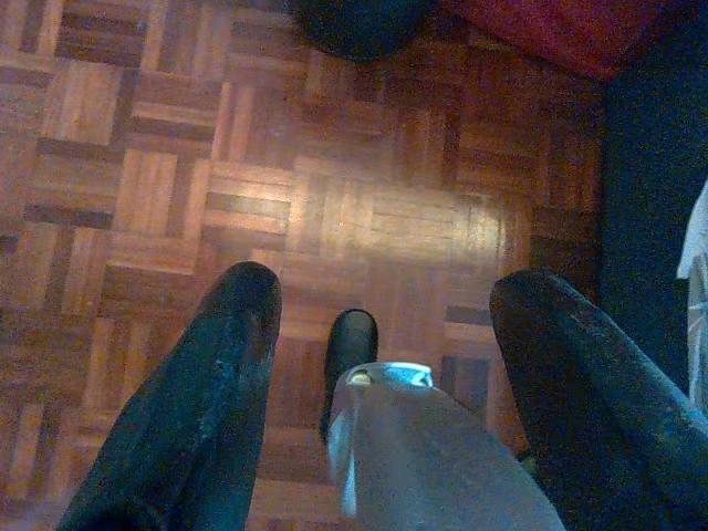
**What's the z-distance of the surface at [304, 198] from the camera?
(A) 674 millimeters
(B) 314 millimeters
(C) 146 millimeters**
A

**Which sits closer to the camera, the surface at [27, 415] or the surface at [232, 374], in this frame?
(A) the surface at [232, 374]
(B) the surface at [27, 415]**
A

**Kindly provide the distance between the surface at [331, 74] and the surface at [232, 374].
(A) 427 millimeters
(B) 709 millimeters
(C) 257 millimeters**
B

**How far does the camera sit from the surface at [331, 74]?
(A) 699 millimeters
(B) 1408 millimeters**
A

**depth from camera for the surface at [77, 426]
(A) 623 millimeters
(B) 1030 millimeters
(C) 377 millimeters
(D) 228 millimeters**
A

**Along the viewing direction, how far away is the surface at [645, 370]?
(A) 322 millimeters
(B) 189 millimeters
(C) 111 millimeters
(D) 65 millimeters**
D

